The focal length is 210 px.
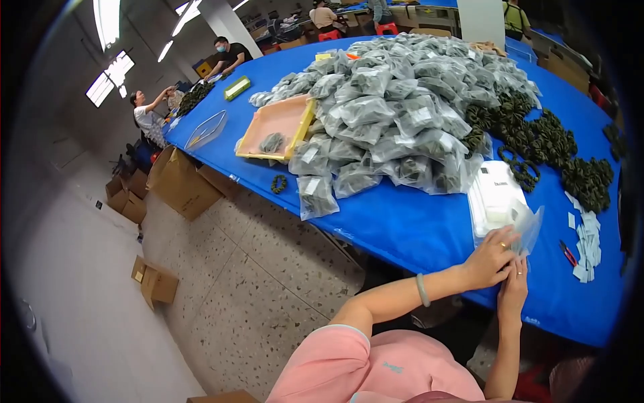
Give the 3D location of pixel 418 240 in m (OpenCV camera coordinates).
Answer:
(0.224, 0.083, 0.426)

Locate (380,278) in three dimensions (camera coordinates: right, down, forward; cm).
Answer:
(19.4, 24.0, 61.9)

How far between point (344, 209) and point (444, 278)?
0.303m

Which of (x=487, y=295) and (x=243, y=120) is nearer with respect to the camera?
(x=487, y=295)

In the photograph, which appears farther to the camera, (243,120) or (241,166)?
(243,120)

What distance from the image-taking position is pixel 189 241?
1998 millimetres

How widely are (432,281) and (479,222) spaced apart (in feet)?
0.647

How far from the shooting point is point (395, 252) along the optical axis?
1.433 feet

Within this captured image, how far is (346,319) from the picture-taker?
299mm

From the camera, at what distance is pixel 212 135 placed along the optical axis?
120.8cm

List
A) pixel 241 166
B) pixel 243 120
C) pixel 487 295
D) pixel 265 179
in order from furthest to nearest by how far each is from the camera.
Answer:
1. pixel 243 120
2. pixel 241 166
3. pixel 265 179
4. pixel 487 295

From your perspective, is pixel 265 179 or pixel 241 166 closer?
pixel 265 179

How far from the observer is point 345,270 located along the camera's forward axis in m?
1.193

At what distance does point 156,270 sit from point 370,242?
2.067 m

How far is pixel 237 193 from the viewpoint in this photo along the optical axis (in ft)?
6.445

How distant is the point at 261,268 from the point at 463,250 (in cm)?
136.9

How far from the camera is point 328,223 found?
54.1 centimetres

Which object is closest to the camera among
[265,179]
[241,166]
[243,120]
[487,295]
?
[487,295]

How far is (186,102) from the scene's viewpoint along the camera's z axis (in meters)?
2.153

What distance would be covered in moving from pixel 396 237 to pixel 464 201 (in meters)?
0.201

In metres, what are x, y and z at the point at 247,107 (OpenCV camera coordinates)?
(-0.514, -0.688, 1.280)

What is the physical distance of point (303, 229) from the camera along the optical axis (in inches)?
57.21

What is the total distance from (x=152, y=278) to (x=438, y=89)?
2.480 m
